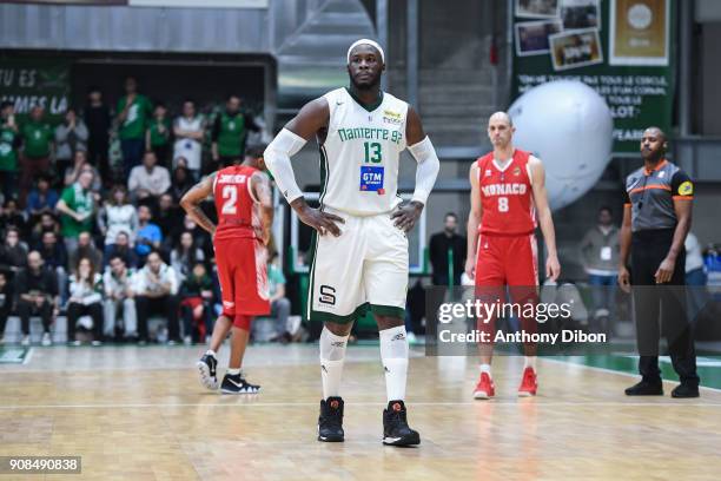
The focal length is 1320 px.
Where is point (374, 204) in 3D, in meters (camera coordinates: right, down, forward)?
(0.07, -0.20, 7.21)

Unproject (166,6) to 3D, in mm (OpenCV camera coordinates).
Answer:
(-3025, -3650, 20578)

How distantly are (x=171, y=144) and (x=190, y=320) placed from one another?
4.39 meters

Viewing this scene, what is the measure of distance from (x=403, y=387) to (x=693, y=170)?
51.4ft

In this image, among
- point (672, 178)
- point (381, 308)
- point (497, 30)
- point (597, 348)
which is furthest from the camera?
point (497, 30)

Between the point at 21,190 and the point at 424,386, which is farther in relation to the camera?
the point at 21,190

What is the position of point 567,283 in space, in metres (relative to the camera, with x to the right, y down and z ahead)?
(3.15, 0.66, 20.09)

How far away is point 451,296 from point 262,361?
17.9 feet

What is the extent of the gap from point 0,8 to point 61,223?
3987mm

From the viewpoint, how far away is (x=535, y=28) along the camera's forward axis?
20312 mm

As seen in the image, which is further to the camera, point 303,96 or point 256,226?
point 303,96

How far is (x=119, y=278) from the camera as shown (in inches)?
725

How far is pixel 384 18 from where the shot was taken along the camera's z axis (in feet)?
67.8

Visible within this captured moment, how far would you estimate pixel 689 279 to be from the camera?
18781mm

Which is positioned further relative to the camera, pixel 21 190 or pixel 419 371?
pixel 21 190

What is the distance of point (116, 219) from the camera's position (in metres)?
19.1

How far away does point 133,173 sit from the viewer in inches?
801

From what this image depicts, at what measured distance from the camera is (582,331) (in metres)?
19.0

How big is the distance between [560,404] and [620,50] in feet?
39.7

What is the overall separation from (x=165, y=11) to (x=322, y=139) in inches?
560

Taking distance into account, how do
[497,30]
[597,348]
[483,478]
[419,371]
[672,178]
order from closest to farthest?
1. [483,478]
2. [672,178]
3. [419,371]
4. [597,348]
5. [497,30]

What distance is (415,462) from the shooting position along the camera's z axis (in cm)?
638

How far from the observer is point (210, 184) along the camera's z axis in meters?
10.8
